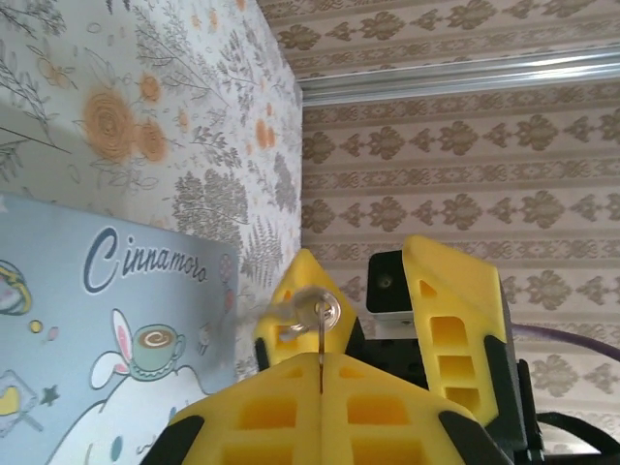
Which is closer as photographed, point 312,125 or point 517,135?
point 517,135

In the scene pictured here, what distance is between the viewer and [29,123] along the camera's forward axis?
18.3 centimetres

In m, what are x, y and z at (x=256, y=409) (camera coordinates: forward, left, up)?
(0.071, 0.011, -0.033)

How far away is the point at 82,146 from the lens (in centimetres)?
21.5

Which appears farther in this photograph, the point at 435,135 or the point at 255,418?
the point at 435,135

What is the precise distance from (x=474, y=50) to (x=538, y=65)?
4.80 inches

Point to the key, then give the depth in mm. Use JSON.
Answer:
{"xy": [314, 312], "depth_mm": 137}

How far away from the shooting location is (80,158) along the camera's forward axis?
8.39 inches

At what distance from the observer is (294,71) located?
73.2 centimetres

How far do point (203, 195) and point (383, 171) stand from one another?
457 millimetres

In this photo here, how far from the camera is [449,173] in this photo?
70.5 cm

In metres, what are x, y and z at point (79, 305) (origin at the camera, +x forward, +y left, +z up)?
(0.119, 0.074, -0.023)

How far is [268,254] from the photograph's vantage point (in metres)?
0.524

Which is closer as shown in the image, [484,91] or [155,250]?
[155,250]

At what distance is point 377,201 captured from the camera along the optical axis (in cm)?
72.7

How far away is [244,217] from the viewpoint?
0.445 metres

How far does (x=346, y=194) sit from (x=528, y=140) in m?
0.345

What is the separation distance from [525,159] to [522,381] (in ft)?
2.063
